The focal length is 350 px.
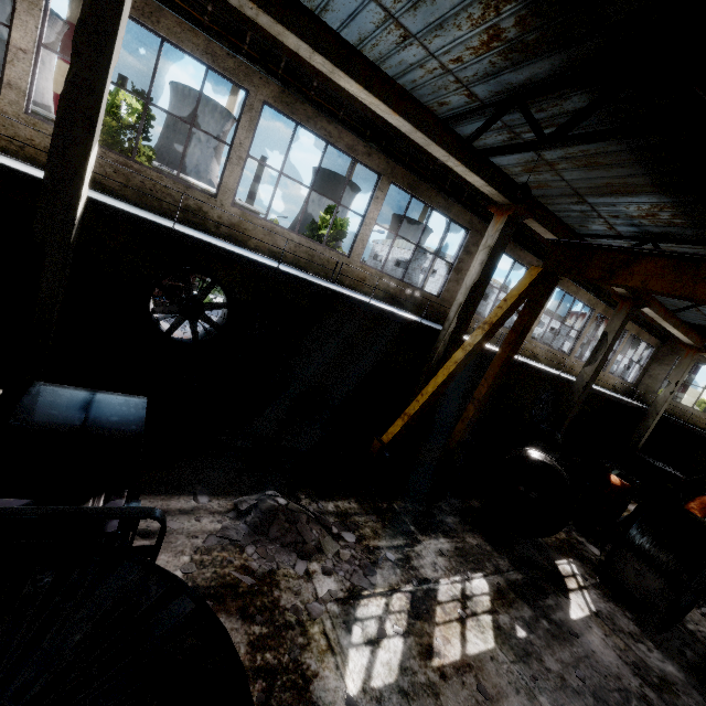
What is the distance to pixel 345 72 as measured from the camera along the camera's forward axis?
21.1 ft

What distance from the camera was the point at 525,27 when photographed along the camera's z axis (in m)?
6.19

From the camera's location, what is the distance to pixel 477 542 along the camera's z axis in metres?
8.22

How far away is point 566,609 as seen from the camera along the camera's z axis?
23.6 ft

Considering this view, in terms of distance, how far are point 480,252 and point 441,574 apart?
787 cm

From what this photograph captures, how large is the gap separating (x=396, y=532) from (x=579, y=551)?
6094 mm

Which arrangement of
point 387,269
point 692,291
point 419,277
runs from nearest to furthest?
1. point 692,291
2. point 419,277
3. point 387,269

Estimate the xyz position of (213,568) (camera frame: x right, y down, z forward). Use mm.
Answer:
(-1986, 3069, 5023)

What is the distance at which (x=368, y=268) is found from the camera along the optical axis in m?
11.5

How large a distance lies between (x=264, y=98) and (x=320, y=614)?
1069 cm

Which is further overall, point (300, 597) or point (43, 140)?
point (43, 140)

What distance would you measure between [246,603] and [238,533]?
1.13m

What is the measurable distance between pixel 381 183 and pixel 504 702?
37.9 ft

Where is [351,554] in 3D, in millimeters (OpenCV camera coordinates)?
(-30, 3593, 6301)

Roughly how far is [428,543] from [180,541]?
16.0 feet

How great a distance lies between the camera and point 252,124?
343 inches

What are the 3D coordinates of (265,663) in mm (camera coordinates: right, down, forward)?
(-1033, 3656, 4156)

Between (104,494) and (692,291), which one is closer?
(104,494)

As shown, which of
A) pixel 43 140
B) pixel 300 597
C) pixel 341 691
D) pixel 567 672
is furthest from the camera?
pixel 43 140

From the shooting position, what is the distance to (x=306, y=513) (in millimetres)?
6383

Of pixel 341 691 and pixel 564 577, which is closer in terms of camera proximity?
pixel 341 691

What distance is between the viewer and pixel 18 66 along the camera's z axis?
6742mm

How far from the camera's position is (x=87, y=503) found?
375 cm
